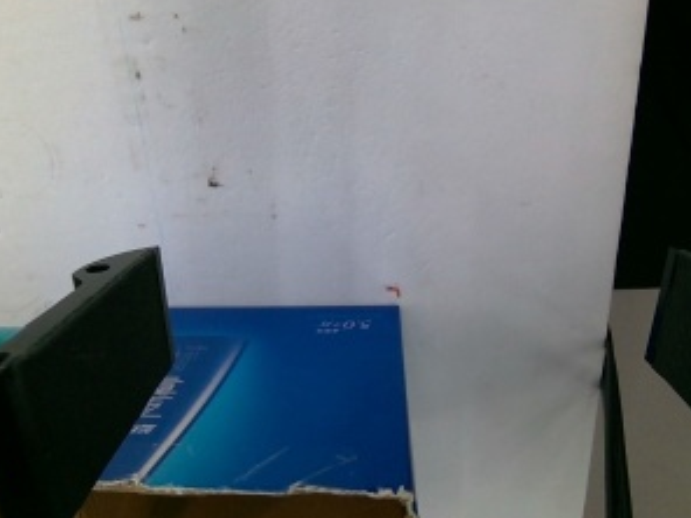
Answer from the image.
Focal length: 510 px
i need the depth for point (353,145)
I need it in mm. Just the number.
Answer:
312
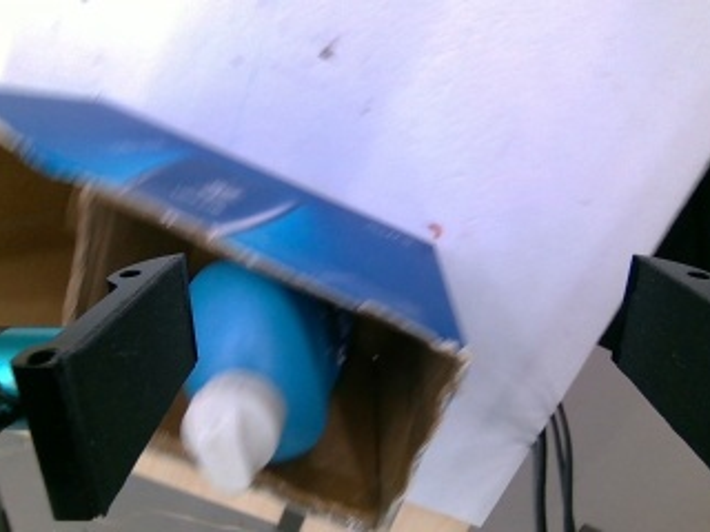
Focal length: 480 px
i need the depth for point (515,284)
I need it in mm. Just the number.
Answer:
347
